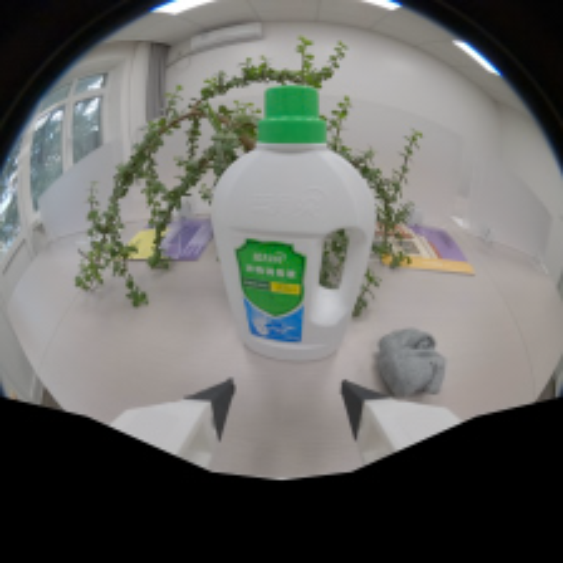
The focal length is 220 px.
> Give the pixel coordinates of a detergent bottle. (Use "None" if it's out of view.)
x=292, y=245
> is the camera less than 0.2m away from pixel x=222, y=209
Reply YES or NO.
YES
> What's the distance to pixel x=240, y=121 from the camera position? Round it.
~0.25m
